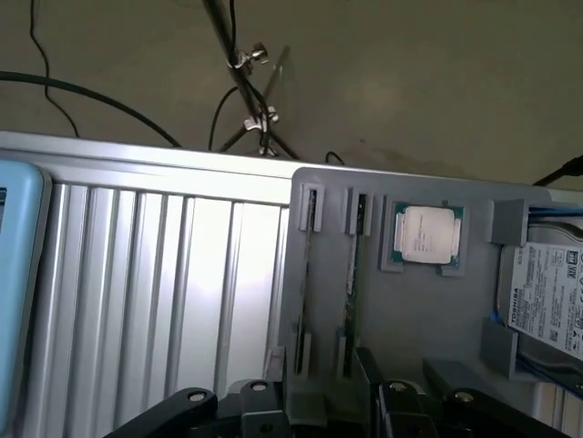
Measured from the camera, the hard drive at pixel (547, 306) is 223 millimeters away.
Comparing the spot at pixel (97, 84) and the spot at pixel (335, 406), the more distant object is the spot at pixel (97, 84).
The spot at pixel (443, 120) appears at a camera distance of 1147 millimeters.
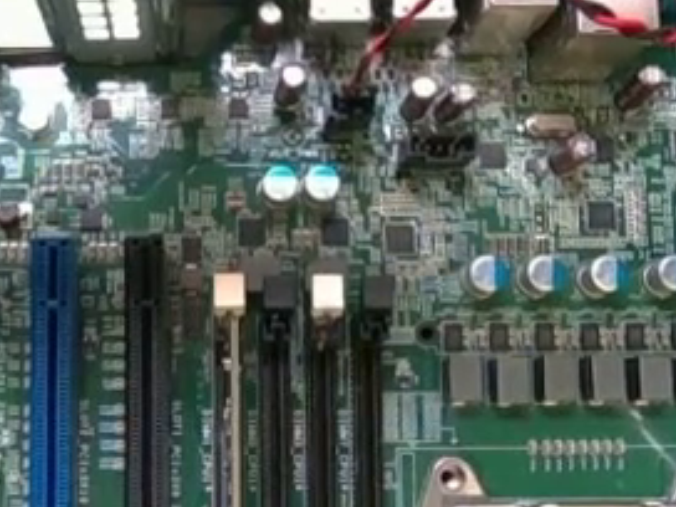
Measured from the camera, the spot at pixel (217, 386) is 216 millimeters away.
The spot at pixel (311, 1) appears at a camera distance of 220 millimeters.
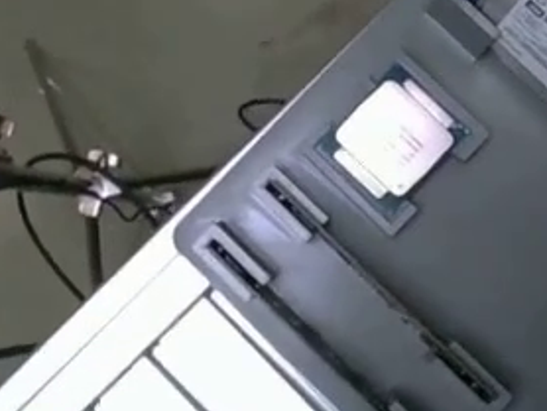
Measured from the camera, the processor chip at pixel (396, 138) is 345 millimeters away.
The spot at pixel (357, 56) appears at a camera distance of 362 millimeters.
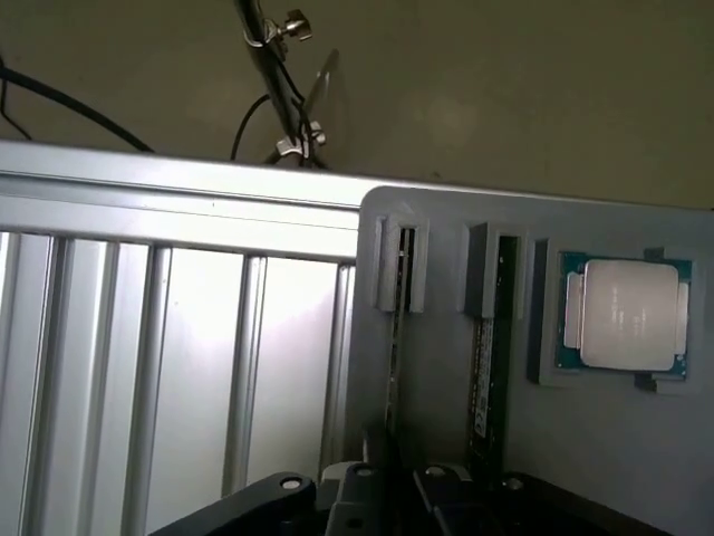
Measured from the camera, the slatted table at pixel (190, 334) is 183 millimeters away.
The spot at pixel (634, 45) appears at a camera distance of 1089 millimeters.
